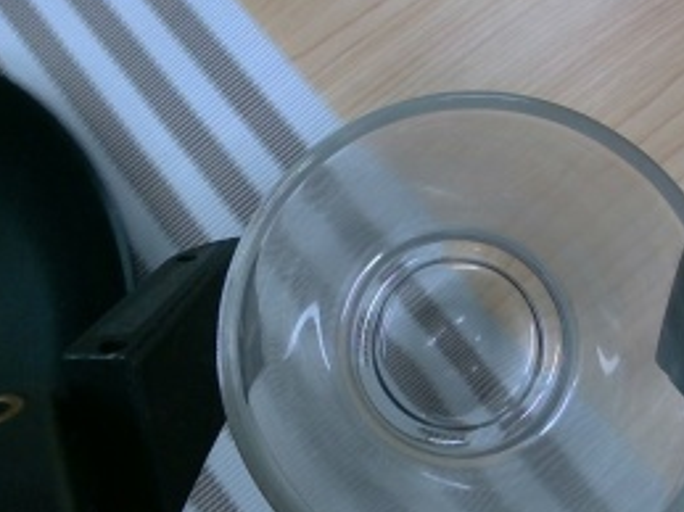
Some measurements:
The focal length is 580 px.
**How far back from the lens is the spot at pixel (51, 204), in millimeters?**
203 mm.

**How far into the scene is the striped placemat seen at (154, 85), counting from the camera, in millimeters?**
217 mm.

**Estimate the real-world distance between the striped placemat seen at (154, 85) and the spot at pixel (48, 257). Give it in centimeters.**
7.0 cm.

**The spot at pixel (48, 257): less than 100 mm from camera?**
Nope.

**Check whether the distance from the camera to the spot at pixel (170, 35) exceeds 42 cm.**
Nope.

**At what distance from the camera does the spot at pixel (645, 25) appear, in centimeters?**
18.3 cm.

